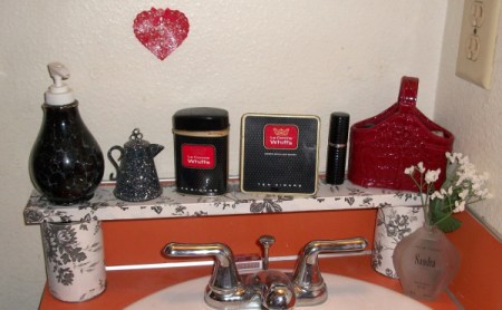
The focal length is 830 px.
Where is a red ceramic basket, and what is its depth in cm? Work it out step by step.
Position in the image: (397, 144)
Opposite edges: (351, 181), (427, 118)
Size in the image = √((427 - 351)² + (181 - 118)²) = 99 px
Real size ≈ 13.3 cm
Depth = focal length × real size / size in the image = 830 × 13.3 / 99 = 111.5 cm
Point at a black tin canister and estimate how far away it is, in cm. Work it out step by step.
Position in the image: (201, 151)
Opposite edges: (200, 107), (202, 194)
Size in the image = √((202 - 200)² + (194 - 107)²) = 87 px
Real size ≈ 11.5 cm
Depth = focal length × real size / size in the image = 830 × 11.5 / 87 = 109.7 cm
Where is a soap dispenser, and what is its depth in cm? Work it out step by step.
Position in the image: (65, 147)
Opposite edges: (56, 63), (70, 203)
Size in the image = √((70 - 56)² + (203 - 63)²) = 141 px
Real size ≈ 17.9 cm
Depth = focal length × real size / size in the image = 830 × 17.9 / 141 = 105.4 cm
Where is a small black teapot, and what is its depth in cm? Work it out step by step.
Position in the image: (136, 170)
Opposite edges: (135, 128), (136, 201)
Size in the image = √((136 - 135)² + (201 - 128)²) = 73 px
Real size ≈ 9.6 cm
Depth = focal length × real size / size in the image = 830 × 9.6 / 73 = 109.2 cm
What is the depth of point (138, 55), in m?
1.108
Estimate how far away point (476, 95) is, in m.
1.087
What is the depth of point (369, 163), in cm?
113.5
